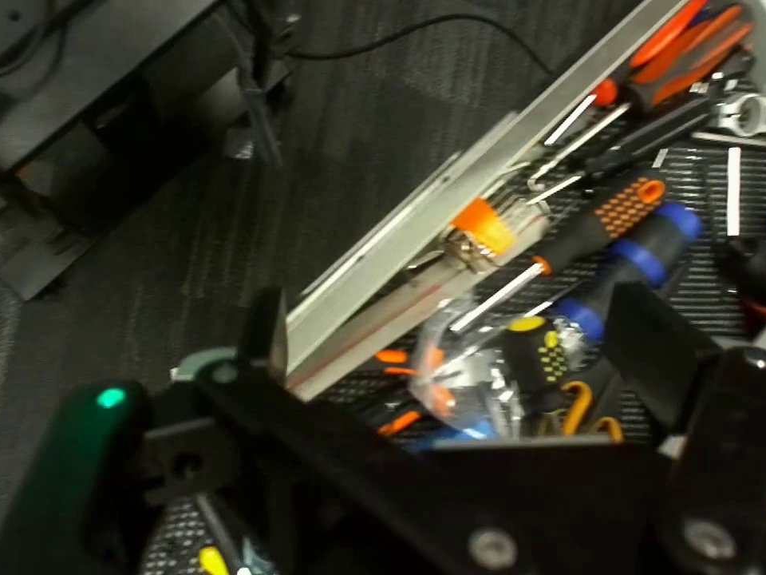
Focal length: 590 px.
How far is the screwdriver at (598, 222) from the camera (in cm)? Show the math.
Physical span ≈ 16.0 cm
Edges: (491, 309), (660, 173)
Apparent span = √((660 - 491)² + (309 - 173)²) = 217 px
Distance from the camera = focal length · physical span / apparent span = 590 · 16.0 / 217 = 43.5 cm
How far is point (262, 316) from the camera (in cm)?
13.3
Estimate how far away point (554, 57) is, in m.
1.128
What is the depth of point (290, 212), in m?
1.022
